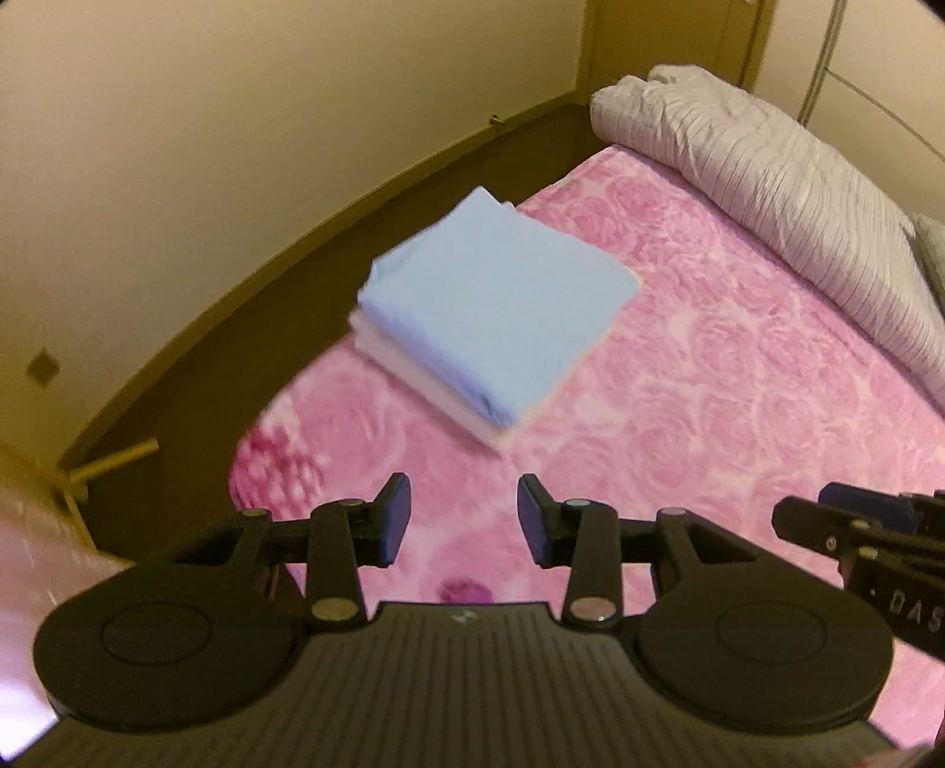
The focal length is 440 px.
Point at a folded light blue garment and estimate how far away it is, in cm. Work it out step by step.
Pixel: (496, 308)
Endpoints: (403, 241), (573, 369)
Size in the image = sqrt((573 - 403)**2 + (369 - 241)**2) = 213 px
Physical size ~ 22.6 cm
Depth = focal length * physical size / size in the image = 440 * 22.6 / 213 = 46.7 cm
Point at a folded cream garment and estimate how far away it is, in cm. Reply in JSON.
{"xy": [413, 378], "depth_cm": 46.8}
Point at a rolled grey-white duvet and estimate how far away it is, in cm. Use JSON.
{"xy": [797, 195], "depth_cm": 55.7}
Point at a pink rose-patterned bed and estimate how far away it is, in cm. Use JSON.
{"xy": [709, 413], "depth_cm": 47.7}
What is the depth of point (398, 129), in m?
1.258
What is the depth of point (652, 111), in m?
0.680
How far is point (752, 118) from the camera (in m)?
0.698
